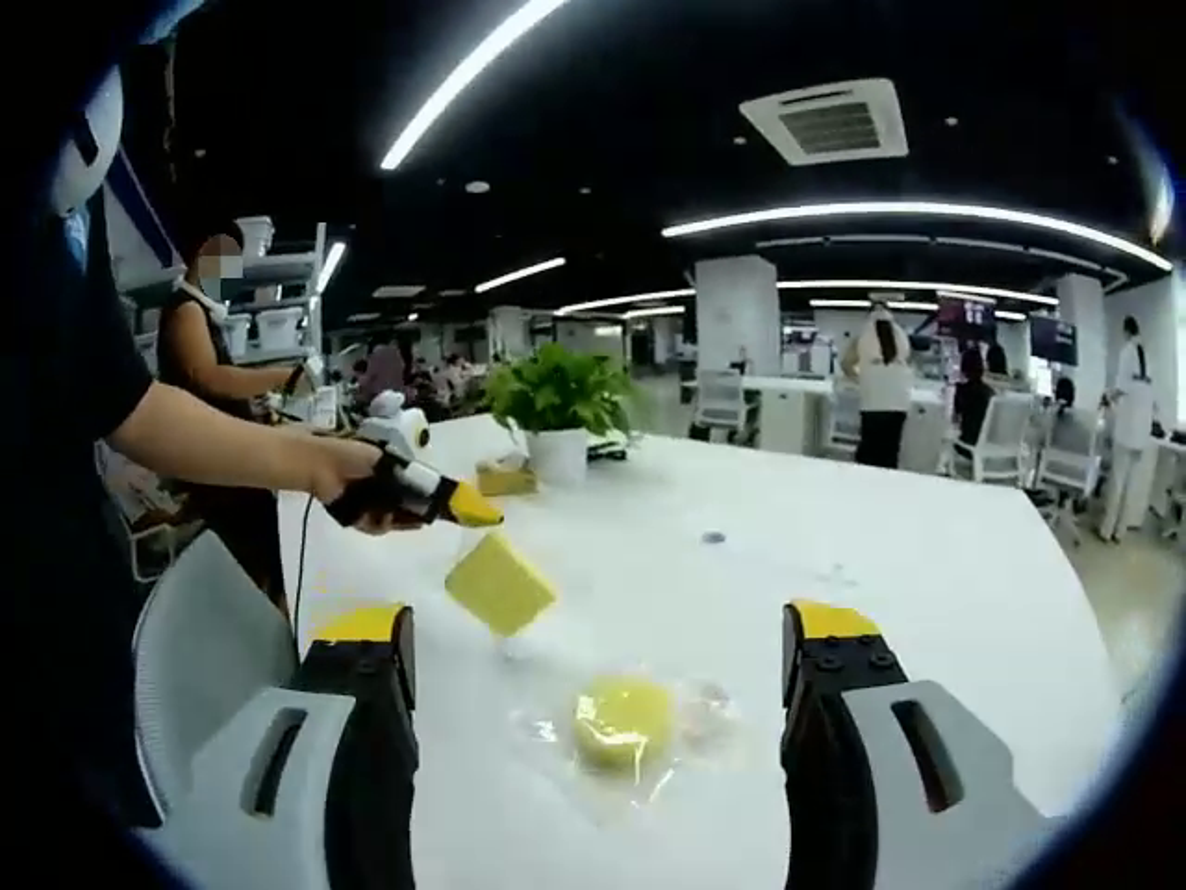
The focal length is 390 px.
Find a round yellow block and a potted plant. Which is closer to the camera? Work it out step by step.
Round yellow block: pixel (623, 714), depth ≈ 24.1 cm
Potted plant: pixel (558, 394), depth ≈ 83.6 cm
Compare the depths: 24.1 < 83.6
Closer: round yellow block
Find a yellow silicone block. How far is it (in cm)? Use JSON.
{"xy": [492, 583], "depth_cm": 31.2}
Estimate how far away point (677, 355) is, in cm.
536.3
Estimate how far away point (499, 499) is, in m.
0.817
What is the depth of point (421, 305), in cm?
511.7
